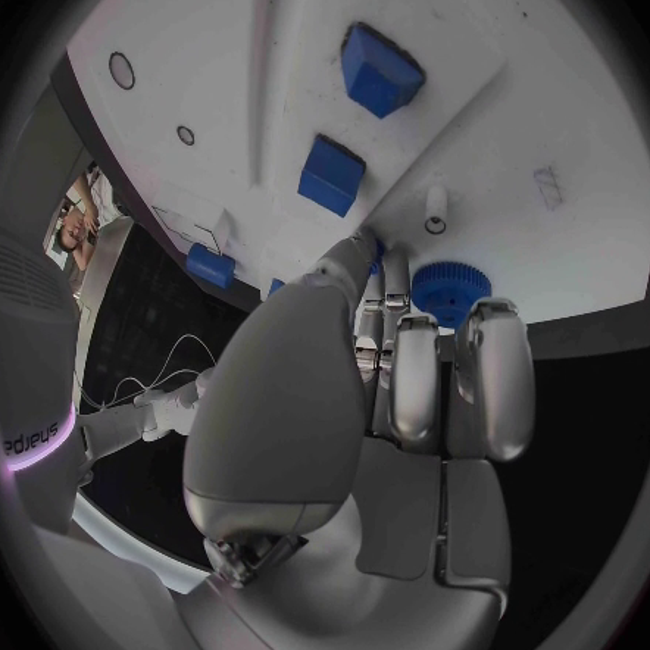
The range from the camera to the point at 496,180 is 52 mm.
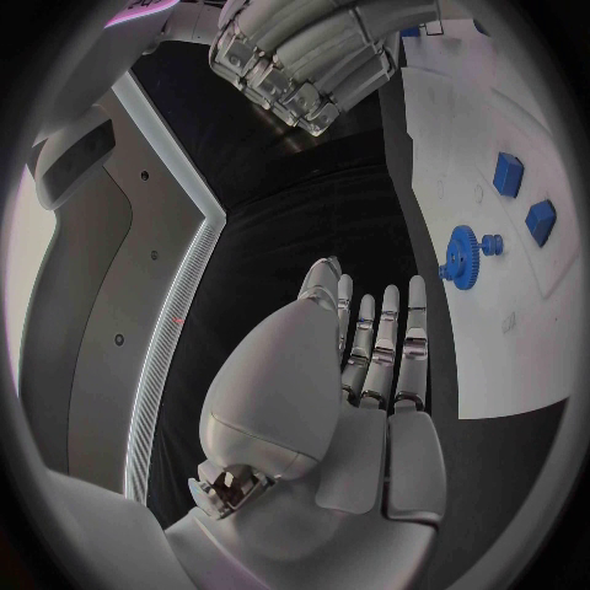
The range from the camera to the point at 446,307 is 195 mm.
